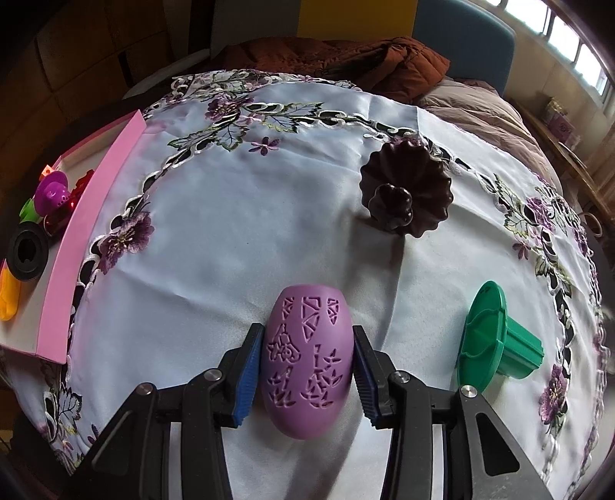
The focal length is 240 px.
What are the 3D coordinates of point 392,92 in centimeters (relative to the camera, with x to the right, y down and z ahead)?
(18.6, -38.1, 37.8)

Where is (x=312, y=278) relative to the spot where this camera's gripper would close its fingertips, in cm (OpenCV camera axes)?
(0.3, -3.1, 1.0)

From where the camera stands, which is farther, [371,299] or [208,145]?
[208,145]

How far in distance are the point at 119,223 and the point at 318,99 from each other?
265mm

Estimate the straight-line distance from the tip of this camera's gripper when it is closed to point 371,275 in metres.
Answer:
0.05

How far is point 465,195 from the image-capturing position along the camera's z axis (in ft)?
0.61

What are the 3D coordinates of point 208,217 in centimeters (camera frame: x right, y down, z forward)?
(-6.8, -3.6, 15.3)

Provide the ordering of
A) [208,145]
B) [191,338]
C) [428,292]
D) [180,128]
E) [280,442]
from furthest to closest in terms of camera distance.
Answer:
[180,128]
[208,145]
[428,292]
[191,338]
[280,442]

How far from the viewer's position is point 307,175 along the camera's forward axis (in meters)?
0.17

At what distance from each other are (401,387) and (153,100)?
1.681ft

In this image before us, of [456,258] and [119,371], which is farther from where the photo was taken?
[456,258]

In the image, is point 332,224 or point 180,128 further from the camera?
point 180,128

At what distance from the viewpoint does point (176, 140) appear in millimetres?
204

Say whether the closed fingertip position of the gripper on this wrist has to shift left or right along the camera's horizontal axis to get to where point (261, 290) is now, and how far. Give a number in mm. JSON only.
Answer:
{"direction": "left", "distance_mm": 26}

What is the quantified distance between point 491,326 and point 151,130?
386mm

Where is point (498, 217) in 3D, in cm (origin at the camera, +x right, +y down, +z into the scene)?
(19.6, -5.2, 17.7)

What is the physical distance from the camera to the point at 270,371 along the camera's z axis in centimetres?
9.5

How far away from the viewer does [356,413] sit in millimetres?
105

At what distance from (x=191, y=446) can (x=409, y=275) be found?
14.7cm

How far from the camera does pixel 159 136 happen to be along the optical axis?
20.6 centimetres

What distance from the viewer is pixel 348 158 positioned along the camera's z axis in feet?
0.62

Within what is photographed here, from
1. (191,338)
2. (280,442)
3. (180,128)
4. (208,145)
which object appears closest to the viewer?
(280,442)

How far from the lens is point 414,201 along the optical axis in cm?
12.8

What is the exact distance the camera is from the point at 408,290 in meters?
0.14

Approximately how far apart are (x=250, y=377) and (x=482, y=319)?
0.14m

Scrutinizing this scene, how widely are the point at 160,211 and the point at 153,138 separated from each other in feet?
0.46

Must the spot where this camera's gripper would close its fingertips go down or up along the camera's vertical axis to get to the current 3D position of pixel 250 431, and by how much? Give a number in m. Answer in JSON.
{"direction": "down", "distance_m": 0.046}
